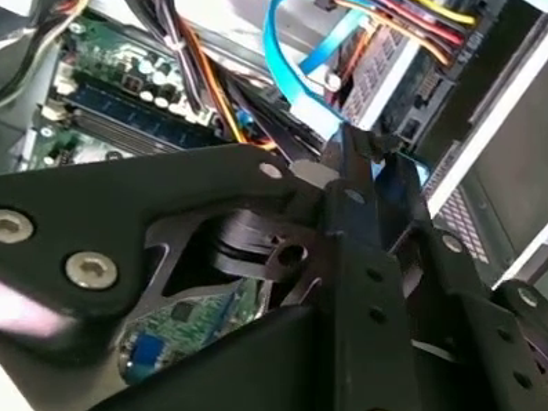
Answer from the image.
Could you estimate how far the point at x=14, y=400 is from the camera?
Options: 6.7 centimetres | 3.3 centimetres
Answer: 6.7 centimetres
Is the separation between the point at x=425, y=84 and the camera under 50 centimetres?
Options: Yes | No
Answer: Yes
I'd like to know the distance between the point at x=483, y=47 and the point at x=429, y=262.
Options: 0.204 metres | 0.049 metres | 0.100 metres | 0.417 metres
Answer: 0.100 metres
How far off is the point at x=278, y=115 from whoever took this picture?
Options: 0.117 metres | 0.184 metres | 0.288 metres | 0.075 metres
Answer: 0.288 metres
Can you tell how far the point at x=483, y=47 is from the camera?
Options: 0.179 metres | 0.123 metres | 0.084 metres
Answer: 0.179 metres
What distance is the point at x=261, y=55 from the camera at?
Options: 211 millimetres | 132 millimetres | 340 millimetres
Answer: 340 millimetres
